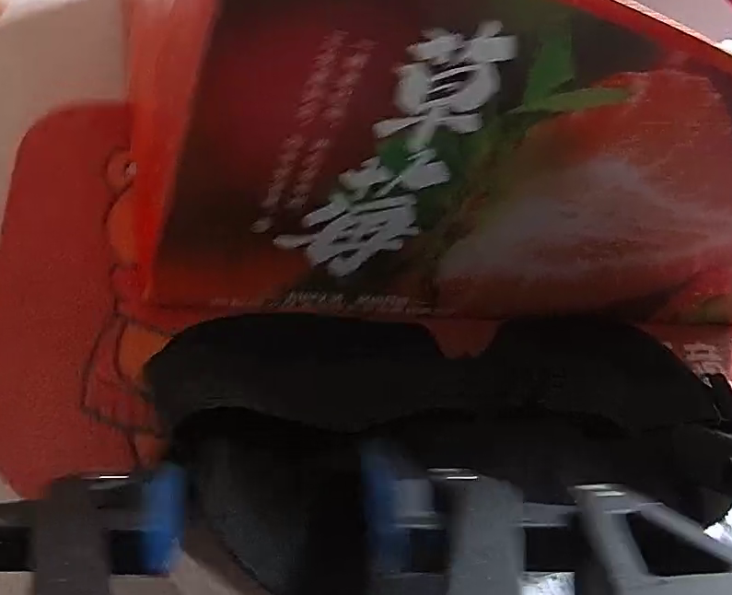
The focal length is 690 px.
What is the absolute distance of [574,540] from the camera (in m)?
0.09

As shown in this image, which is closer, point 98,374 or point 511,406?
point 98,374

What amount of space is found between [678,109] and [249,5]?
0.442 feet

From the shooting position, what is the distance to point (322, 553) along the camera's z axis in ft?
0.52

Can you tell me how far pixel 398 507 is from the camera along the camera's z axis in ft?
0.34

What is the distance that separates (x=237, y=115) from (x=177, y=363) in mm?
68

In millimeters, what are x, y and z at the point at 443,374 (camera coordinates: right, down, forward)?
(23, 23, 206)

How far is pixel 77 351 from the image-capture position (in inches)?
7.31

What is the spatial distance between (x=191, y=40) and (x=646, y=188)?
0.15m

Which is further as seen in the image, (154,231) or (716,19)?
(716,19)

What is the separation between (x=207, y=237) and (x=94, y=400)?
0.183 ft

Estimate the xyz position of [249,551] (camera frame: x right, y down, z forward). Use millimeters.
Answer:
(-26, 59, 152)

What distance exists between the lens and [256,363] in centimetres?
18.2

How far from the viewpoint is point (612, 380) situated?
0.762ft

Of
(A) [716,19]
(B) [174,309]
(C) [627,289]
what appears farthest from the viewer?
(A) [716,19]

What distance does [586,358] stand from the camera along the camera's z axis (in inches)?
9.57

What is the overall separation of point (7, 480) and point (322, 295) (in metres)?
0.11

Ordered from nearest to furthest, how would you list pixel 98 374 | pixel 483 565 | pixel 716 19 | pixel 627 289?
pixel 483 565, pixel 98 374, pixel 627 289, pixel 716 19

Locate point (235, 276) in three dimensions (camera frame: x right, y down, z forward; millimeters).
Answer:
(-39, -6, 203)

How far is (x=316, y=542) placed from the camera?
15.8cm

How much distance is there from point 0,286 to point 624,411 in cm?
20.8

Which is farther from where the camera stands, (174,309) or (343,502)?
(174,309)

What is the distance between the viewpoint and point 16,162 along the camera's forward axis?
0.22 m
